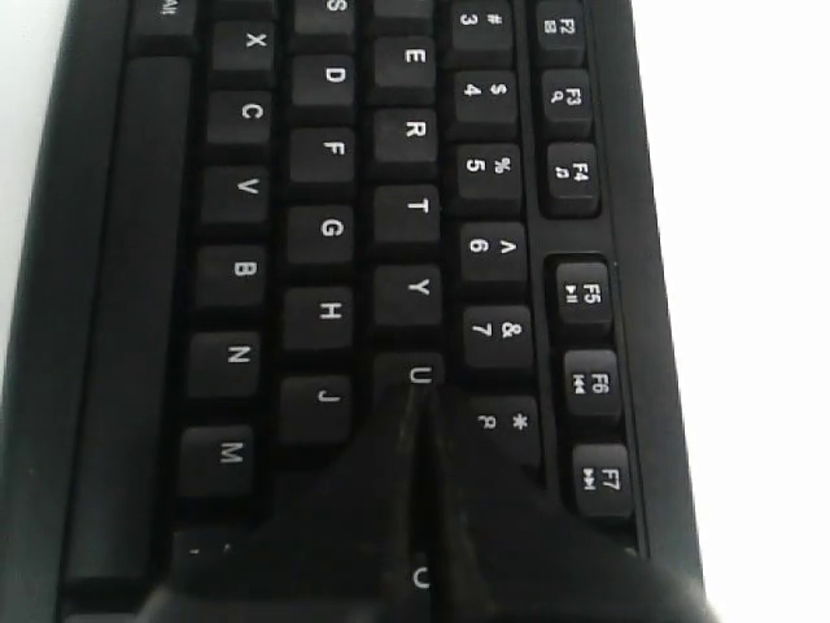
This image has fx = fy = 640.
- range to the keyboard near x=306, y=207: 0.141 m
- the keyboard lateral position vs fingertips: Left: 0.025 m
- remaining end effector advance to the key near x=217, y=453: 0.006 m
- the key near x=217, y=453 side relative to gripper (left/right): Left
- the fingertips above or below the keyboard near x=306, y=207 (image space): Below
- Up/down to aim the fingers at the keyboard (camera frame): Up
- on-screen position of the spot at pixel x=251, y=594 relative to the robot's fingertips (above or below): Below
